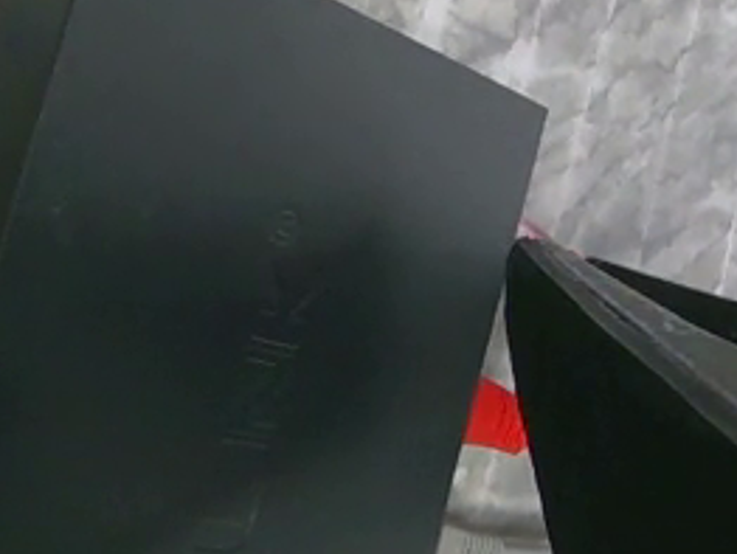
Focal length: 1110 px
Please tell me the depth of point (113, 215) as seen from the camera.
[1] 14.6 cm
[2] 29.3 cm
[1]
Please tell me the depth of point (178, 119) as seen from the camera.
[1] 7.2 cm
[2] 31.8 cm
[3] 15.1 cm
[3]
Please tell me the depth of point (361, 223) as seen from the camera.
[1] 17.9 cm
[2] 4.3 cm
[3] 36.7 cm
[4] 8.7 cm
[1]
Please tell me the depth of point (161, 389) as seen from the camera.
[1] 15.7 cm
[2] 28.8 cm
[1]
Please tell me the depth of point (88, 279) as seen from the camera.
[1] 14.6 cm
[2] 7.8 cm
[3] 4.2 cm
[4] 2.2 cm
[1]
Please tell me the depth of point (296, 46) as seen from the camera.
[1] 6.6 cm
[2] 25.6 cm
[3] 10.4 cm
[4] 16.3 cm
[4]
